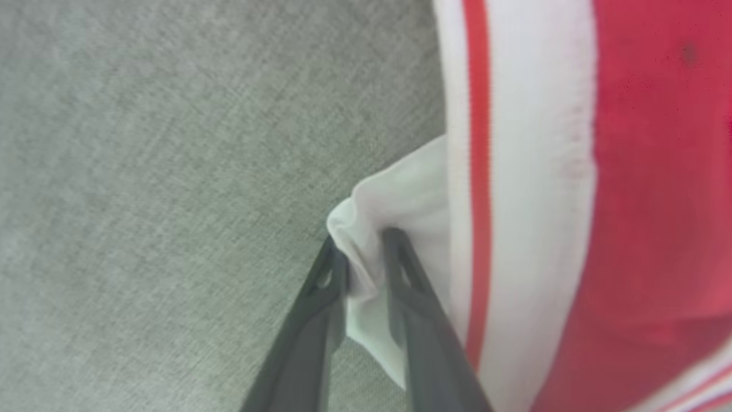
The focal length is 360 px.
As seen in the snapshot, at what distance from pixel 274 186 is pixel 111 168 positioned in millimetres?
42

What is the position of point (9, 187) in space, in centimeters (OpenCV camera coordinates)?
(-9.9, -0.5, 9.8)

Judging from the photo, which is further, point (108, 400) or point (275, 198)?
point (108, 400)

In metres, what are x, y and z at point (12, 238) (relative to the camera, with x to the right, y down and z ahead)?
(-0.104, 0.010, 0.104)

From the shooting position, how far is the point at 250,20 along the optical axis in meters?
0.077

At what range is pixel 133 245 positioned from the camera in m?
0.100

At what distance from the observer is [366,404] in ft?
0.378

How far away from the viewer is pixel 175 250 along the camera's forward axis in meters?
0.099

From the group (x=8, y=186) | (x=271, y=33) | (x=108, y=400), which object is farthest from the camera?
(x=108, y=400)

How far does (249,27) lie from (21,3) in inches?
2.17

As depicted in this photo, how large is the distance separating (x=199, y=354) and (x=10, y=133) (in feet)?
0.261

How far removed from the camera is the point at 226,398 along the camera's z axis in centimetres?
11.9

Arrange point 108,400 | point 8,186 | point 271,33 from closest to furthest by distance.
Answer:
point 271,33, point 8,186, point 108,400

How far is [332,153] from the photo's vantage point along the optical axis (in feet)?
0.279

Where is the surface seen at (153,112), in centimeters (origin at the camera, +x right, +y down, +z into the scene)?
(-5.0, -2.2, 8.6)

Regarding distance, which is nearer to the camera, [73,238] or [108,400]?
[73,238]

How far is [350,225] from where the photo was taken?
0.294ft

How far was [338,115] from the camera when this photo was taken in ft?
0.268

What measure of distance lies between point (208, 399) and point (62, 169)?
0.275 ft

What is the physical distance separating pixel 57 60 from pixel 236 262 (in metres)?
0.064

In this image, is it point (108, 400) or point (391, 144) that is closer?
point (391, 144)

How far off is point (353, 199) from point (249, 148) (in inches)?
1.09

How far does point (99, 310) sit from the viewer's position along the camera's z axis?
0.110m
